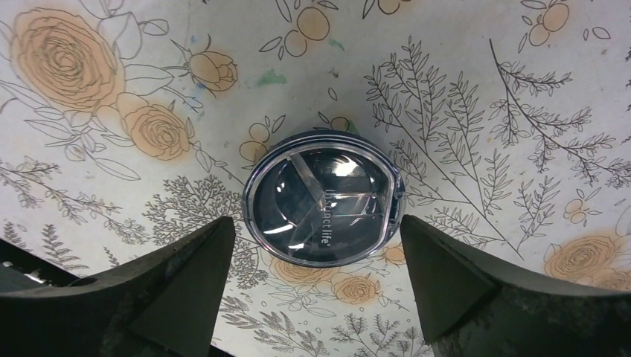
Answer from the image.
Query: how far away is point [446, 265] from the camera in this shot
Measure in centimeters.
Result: 9.5
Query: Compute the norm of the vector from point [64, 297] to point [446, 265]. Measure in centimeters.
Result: 9.1
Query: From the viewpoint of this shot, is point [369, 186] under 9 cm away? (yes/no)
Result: no
